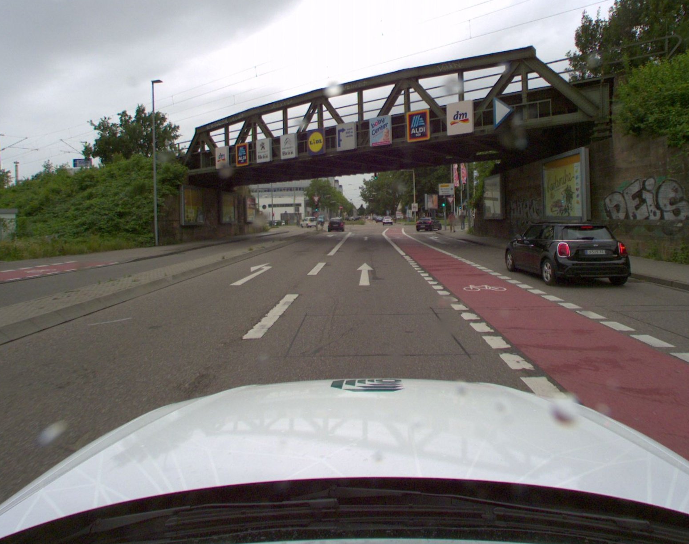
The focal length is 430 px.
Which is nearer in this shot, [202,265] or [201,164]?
[202,265]

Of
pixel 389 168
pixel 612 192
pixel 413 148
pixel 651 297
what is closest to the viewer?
pixel 651 297

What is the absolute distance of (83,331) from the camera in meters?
6.31

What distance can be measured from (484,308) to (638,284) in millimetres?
4622

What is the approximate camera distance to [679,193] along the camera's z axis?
37.6ft

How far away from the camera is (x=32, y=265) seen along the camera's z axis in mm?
17393

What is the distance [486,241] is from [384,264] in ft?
43.8

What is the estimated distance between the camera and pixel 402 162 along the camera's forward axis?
32067 mm

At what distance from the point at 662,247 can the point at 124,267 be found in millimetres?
17748

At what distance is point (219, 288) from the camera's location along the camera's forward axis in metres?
9.79

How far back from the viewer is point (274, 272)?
12.6m

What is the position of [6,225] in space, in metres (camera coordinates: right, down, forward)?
(-19.29, -2.74, 25.29)

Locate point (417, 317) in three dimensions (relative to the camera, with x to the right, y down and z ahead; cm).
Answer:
(112, 67, 671)

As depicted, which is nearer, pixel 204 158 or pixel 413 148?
pixel 413 148

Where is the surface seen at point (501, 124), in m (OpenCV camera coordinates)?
(6.90, -6.36, 18.06)

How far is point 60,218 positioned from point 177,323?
2829cm

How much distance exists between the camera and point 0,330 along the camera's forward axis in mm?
5801

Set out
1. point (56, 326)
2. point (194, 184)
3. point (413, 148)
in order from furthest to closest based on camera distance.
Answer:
1. point (194, 184)
2. point (413, 148)
3. point (56, 326)

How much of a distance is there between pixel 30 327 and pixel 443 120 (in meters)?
18.0

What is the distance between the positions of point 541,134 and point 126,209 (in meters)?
24.6

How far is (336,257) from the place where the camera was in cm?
1704

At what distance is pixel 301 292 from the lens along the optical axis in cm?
917

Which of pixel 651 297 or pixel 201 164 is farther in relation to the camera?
pixel 201 164
